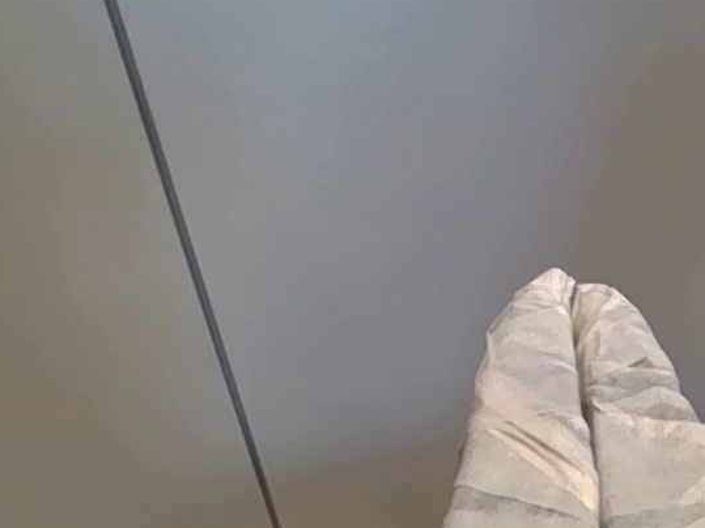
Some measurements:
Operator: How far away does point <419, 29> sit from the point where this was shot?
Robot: Its depth is about 37.8 cm.
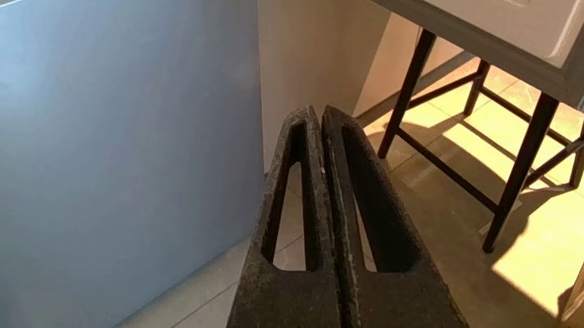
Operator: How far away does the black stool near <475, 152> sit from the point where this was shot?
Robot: Its depth is about 148.2 cm.
